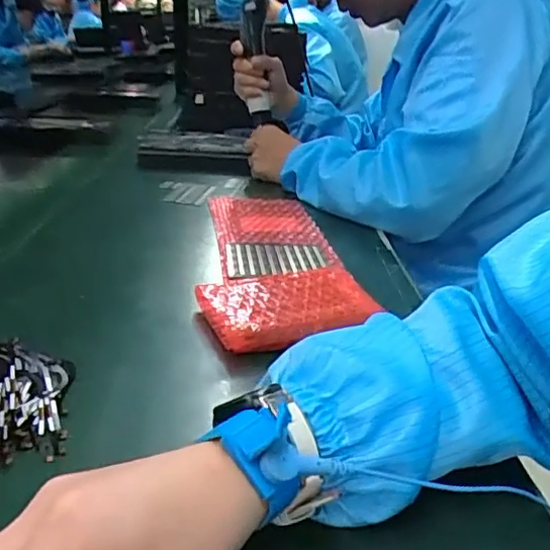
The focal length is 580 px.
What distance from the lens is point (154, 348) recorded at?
41.7 cm

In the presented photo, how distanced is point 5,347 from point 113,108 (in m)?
1.33

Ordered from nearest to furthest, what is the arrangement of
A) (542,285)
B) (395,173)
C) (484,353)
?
(542,285), (484,353), (395,173)

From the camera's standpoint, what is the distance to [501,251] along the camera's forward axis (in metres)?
0.32

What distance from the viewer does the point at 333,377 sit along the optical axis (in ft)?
0.90

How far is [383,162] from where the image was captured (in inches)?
26.22

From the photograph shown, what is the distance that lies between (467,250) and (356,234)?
180 millimetres

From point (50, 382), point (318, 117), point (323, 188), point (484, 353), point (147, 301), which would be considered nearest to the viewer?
point (484, 353)

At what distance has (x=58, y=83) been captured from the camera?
7.165 feet

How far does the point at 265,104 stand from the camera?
36.35 inches

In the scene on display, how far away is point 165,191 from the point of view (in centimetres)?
77.4

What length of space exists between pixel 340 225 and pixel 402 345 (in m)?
0.45

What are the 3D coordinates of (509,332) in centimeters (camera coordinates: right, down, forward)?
(12.1, 3.0, 30.2)

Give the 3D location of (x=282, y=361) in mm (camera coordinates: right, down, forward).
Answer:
(4, 45, 306)

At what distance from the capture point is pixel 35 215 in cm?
124.6

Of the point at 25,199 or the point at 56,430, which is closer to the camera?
the point at 56,430

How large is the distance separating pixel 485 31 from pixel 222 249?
373 millimetres

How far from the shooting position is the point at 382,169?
665 millimetres

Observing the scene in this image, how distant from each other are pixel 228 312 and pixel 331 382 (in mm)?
174

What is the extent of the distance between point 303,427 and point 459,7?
56.3 centimetres

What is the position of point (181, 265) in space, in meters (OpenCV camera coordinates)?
(-0.089, -0.009, 0.558)

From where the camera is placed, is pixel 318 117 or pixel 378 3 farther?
pixel 318 117

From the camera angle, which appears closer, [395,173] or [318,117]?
[395,173]
